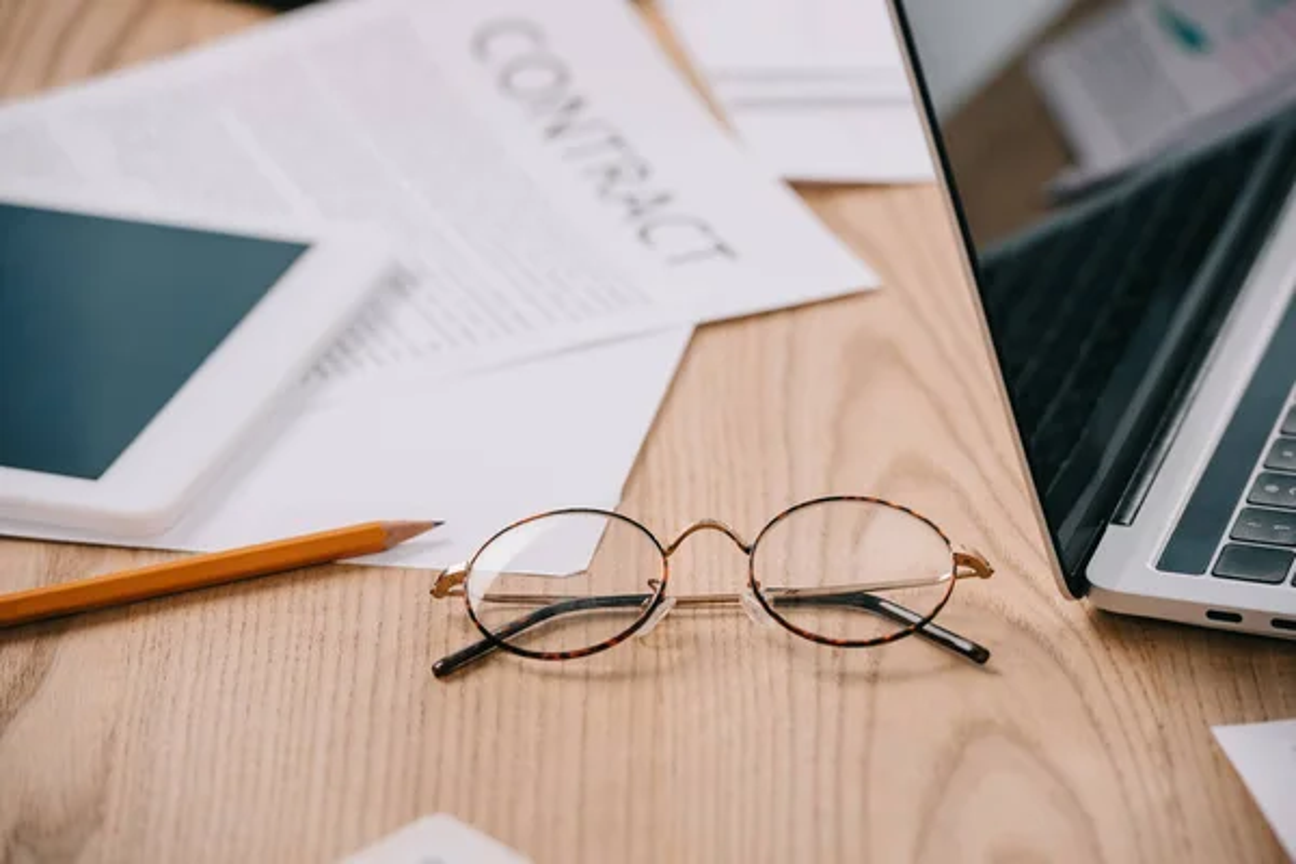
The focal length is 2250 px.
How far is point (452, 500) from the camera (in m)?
0.58
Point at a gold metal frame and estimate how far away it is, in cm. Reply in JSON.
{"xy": [761, 595], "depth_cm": 54.2}
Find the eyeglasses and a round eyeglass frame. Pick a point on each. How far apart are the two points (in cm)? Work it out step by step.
Eyeglasses: at (787, 579), depth ~ 54.5 cm
Round eyeglass frame: at (750, 577), depth ~ 54.3 cm
Offset in the image plane ~ 0.9 cm
Depth offset = 54.5 - 54.3 = 0.2 cm
Distance = sqrt(offset in the image plane**2 + depth offset**2) = sqrt(0.9**2 + 0.2**2) = 0.9 cm
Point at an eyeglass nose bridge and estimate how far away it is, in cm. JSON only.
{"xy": [709, 528], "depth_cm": 56.0}
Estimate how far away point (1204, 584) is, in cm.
52.5
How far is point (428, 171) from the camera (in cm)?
68.5
